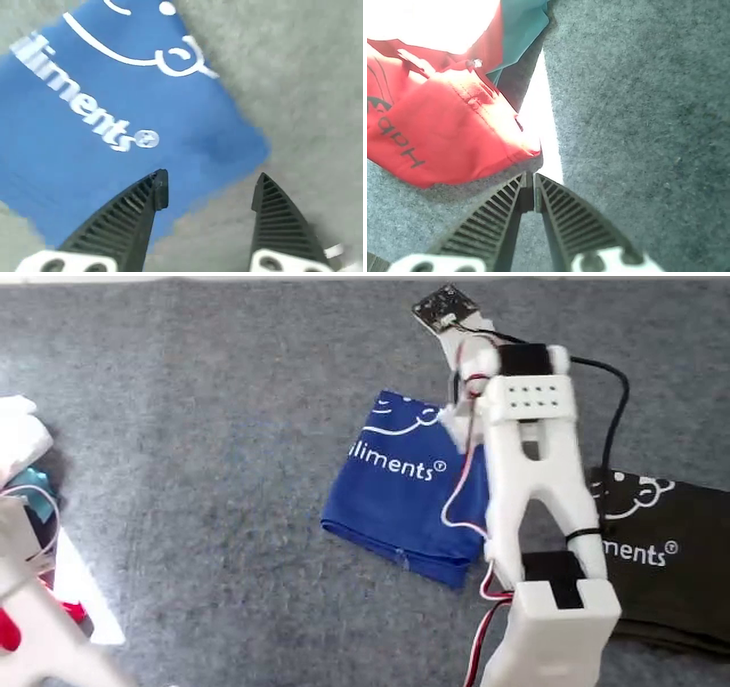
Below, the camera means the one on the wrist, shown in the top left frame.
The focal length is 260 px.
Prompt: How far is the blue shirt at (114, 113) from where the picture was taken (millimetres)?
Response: That's 186 mm.

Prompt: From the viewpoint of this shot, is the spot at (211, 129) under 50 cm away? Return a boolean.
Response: true

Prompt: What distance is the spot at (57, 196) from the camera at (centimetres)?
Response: 19.3 cm or so.

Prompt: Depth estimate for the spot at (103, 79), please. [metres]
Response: Roughly 0.180 m.

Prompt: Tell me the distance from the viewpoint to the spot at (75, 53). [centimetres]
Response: Depth: 17.4 cm.

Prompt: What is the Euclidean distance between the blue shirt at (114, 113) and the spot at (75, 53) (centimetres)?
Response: About 4.7 cm, straight-line.

